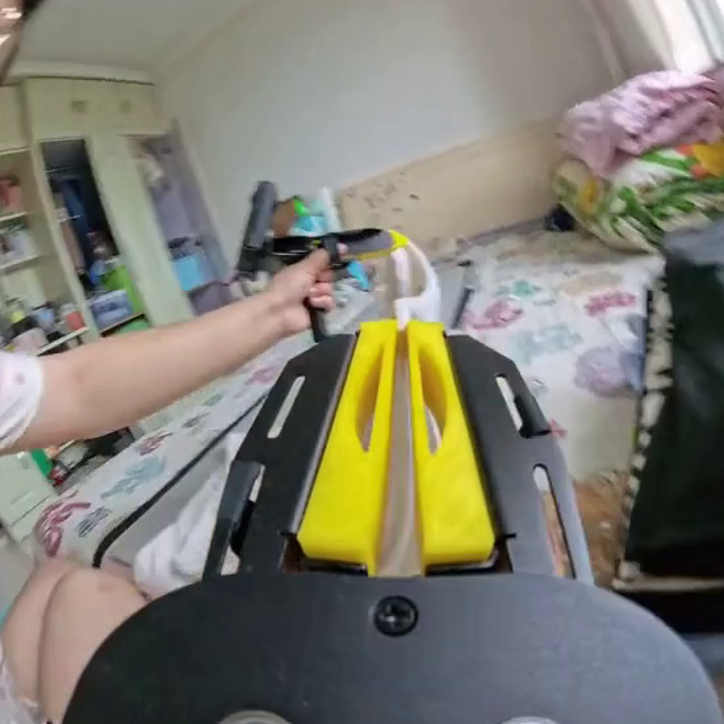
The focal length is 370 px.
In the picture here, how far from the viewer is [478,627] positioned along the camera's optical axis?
0.141ft

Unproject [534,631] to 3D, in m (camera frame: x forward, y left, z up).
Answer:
(0.041, -0.023, -0.039)

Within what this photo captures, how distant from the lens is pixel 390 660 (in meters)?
0.041

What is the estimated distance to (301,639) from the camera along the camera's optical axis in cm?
4.4

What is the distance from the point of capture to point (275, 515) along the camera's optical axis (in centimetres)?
6.8

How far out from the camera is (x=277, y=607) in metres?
0.048

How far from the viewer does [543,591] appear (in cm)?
4.5

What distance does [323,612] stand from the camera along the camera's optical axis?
4.8 cm

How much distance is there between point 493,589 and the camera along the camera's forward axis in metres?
0.048

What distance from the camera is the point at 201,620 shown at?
0.046m
